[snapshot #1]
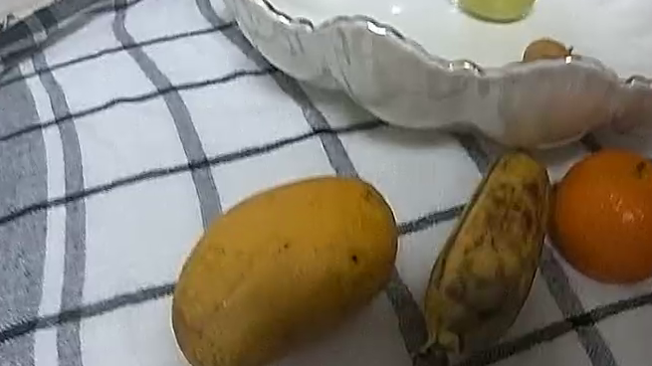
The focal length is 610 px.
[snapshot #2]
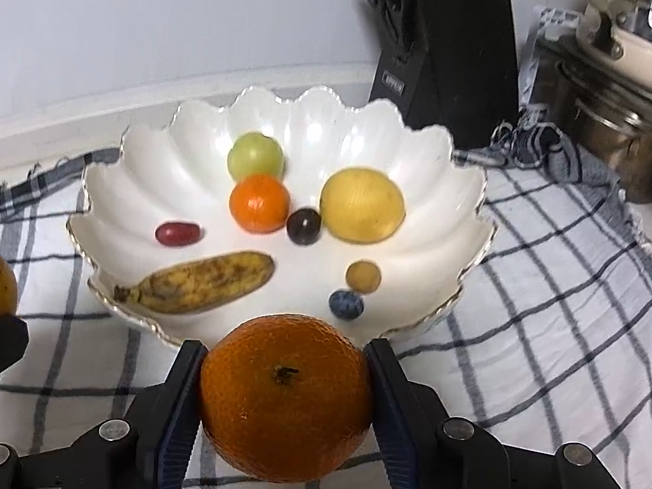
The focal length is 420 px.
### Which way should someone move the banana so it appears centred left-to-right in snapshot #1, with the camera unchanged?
left

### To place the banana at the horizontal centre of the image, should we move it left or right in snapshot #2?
right

